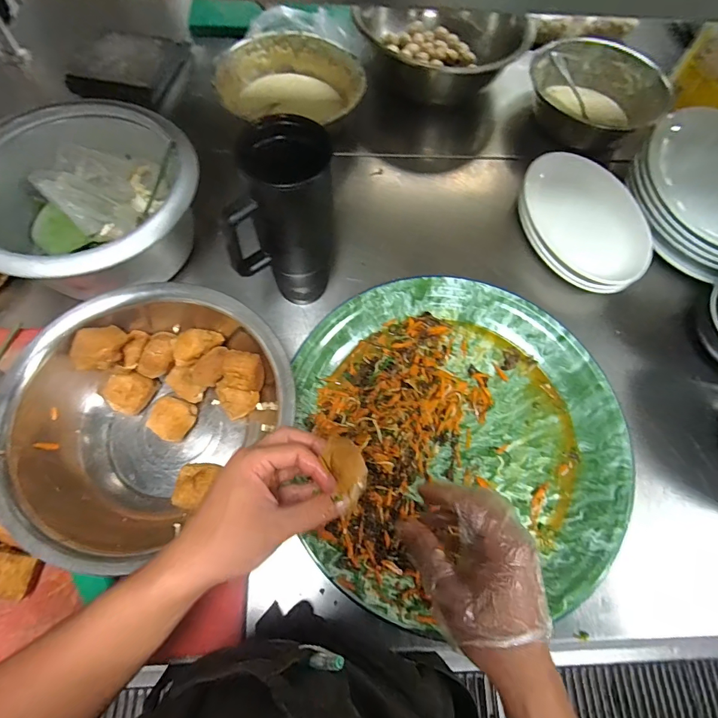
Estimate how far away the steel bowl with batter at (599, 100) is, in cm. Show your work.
Edge pixels: (534, 96), (673, 96)
Actual size ≈ 27.3 cm
Size in the image = 673 - 534 = 139 px
Focal length ≈ 400 px
Distance = focal length · actual size / size in the image = 400 · 27.3 / 139 = 78.6 cm
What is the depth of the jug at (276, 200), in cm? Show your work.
Edge pixels: (292, 115), (292, 303)
Actual size ≈ 23.3 cm
Size in the image = 303 - 115 = 188 px
Distance = focal length · actual size / size in the image = 400 · 23.3 / 188 = 49.6 cm
